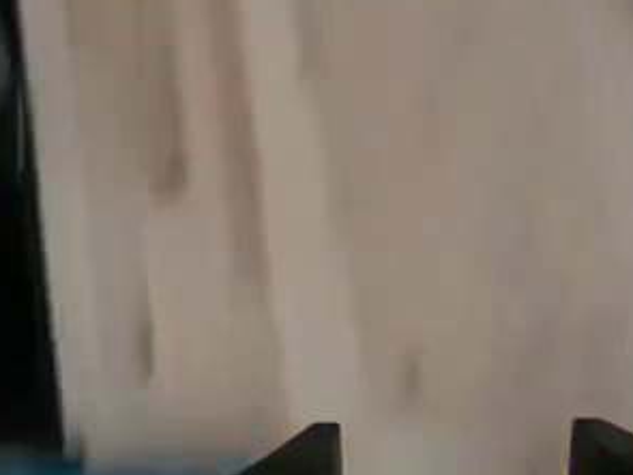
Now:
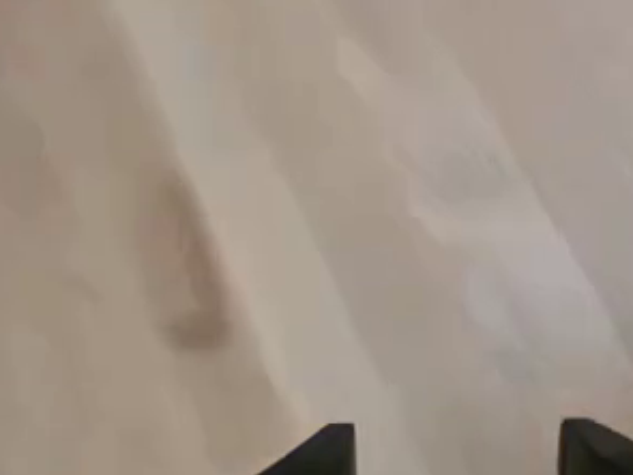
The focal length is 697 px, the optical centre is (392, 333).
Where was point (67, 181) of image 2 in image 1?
out of view
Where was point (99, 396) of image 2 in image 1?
[506, 59]
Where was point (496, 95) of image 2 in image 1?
out of view
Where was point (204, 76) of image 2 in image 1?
out of view
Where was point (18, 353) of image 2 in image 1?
out of view
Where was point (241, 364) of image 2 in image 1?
out of view
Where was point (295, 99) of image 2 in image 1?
out of view
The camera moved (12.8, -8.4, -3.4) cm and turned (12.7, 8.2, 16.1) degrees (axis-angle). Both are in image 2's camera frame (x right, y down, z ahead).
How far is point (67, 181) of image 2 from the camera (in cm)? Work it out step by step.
In image 1: out of view, so can't triangulate
Depth ~ 37.2 cm
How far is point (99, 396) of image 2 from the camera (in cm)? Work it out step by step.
In image 1: (506, 59)
Lens distortion: small
Without the rotation = (506, 59) rotated by (-12.7, -8.2, -16.1) degrees = (348, 219)
Shift in x = 348 - 99 = 249 px
Pixels from centre = 348 - 392 = -44 px
Depth = (focal length * move right - pixels from centre * move ahead) / shift = (697 * 12.8 - (-44) * (-3.4)) / 249 = (8921.6 - 149.6) / 249 = 8772 / 249 = 35.2 cm
